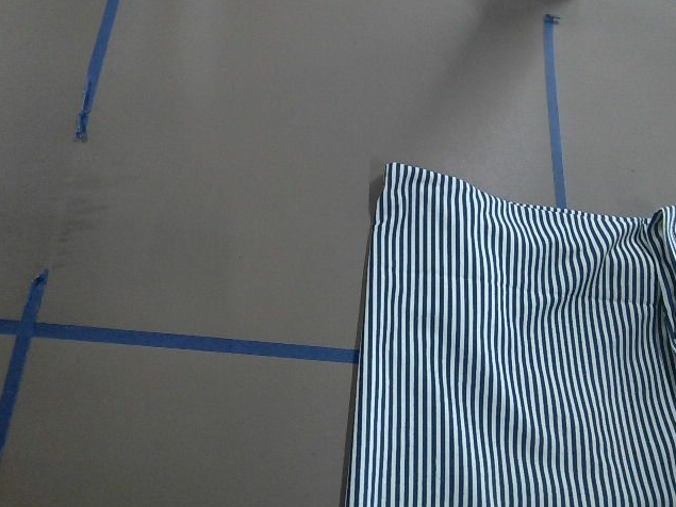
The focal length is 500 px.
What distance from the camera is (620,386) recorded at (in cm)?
37.9

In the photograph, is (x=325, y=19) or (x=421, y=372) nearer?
(x=421, y=372)

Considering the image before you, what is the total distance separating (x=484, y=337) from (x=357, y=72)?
249mm

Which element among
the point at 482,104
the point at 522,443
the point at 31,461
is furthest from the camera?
the point at 482,104

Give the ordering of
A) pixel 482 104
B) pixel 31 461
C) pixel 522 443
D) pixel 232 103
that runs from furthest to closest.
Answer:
pixel 482 104, pixel 232 103, pixel 522 443, pixel 31 461

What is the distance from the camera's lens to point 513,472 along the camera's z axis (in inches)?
13.77

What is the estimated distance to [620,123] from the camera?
46.1 cm

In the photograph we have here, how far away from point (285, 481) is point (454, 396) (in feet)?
0.435

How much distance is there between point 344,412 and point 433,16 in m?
0.366

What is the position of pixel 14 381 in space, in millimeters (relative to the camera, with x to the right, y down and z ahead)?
(-213, 84, 324)

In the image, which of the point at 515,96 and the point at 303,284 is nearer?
the point at 303,284

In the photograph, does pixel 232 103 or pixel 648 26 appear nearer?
pixel 232 103

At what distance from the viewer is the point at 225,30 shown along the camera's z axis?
0.430m

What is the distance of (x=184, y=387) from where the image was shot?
1.108 ft

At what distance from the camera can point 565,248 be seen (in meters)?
0.408

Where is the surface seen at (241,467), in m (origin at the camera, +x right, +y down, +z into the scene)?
(-0.064, 0.142, 0.328)

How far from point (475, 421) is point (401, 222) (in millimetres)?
159

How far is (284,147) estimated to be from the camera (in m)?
0.404

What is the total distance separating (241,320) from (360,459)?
0.127 m

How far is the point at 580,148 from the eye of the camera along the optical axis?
0.446 meters

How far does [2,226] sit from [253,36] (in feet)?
0.820

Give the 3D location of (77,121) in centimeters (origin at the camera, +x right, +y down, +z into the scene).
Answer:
(-20.2, -10.2, 38.5)

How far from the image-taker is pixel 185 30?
1.391ft
